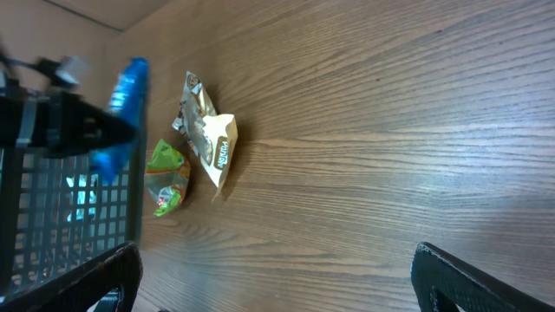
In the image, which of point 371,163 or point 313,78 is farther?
point 313,78

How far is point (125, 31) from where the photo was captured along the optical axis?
33.78 inches

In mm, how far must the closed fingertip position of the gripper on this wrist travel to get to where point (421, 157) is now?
287

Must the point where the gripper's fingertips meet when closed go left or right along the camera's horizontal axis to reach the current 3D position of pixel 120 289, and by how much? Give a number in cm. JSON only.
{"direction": "left", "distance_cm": 4.6}

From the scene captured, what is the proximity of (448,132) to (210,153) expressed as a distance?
14.15 inches

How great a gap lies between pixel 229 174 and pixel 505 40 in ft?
1.393

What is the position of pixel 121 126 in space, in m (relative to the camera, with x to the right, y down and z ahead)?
(-0.221, -0.040, 0.404)

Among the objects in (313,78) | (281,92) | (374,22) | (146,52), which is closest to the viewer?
(374,22)

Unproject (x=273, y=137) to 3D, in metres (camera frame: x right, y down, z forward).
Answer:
(-0.002, -0.028, 0.462)

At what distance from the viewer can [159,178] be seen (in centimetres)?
56.2

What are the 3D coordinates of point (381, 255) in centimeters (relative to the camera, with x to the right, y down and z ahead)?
(13.0, 12.4, 34.3)

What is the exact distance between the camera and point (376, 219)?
350mm

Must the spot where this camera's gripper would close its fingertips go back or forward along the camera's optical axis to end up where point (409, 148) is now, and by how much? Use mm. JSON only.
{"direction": "forward", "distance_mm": 238}

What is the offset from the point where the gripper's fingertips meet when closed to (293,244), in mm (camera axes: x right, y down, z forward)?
(28, 101, 328)

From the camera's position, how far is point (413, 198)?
326mm

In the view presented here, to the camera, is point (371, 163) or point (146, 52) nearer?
point (371, 163)

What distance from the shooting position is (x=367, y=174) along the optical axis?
0.361m

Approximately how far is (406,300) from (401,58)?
28.8 centimetres

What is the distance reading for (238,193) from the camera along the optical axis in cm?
50.1

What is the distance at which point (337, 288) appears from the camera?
374 mm

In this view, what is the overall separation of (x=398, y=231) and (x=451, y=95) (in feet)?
0.546

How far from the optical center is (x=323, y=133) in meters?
0.406

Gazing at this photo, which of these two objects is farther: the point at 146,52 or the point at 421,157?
the point at 146,52

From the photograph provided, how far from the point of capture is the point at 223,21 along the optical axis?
0.566 metres

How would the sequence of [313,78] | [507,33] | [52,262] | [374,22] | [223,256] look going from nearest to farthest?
[507,33]
[374,22]
[313,78]
[223,256]
[52,262]

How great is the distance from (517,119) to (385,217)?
0.548ft

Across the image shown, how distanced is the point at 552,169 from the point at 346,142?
0.204 meters
